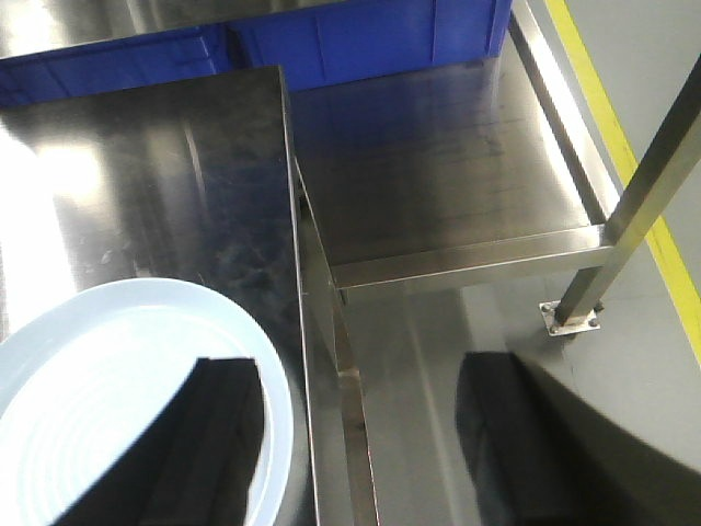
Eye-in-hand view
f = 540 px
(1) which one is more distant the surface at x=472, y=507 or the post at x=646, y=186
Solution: the surface at x=472, y=507
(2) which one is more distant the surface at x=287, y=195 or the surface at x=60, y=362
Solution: the surface at x=287, y=195
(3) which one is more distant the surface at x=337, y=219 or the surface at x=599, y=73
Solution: the surface at x=599, y=73
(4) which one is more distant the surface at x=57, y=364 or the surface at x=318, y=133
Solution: the surface at x=318, y=133
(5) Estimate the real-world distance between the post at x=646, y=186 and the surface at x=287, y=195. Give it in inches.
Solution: 19.3 inches
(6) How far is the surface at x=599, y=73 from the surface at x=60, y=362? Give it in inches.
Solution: 62.6 inches
